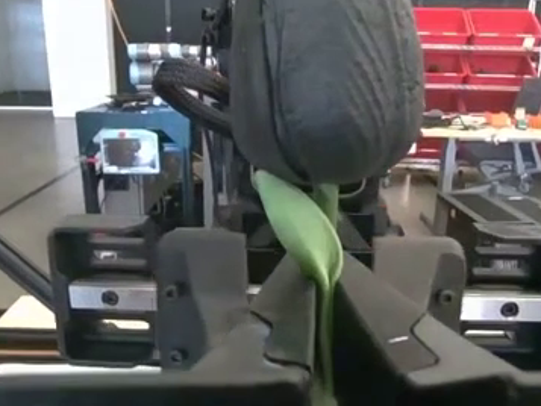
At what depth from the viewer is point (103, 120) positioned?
8.034ft

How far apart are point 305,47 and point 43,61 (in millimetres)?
5104

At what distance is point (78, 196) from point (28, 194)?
0.39 meters

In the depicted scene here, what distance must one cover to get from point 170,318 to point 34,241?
2.99 metres

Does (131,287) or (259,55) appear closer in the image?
(259,55)

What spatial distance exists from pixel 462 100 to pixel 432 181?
0.70 m

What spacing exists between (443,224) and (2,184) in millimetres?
3230

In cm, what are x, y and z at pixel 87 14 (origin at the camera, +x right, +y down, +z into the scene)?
(-166.8, -171.9, 439.6)

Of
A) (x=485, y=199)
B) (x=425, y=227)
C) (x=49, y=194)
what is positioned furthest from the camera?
(x=49, y=194)

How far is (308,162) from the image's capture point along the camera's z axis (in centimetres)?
9.3

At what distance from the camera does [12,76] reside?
15.055 ft

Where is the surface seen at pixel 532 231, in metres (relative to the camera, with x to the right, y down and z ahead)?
(0.092, 0.010, 0.171)

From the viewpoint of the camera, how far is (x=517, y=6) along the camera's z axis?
4098 mm

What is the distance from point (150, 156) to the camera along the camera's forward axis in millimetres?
2494

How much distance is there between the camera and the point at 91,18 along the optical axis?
14.457 ft

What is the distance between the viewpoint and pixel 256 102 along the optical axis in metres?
0.09

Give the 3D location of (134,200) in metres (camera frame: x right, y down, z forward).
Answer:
(-0.743, -0.015, 2.679)

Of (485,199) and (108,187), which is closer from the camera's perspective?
(485,199)

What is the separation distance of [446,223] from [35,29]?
4.04 m

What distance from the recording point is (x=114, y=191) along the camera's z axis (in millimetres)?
2658

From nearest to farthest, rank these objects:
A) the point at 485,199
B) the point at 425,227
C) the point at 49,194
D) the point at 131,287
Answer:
1. the point at 131,287
2. the point at 485,199
3. the point at 425,227
4. the point at 49,194

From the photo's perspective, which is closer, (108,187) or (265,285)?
(265,285)

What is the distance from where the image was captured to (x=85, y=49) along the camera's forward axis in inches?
176.14
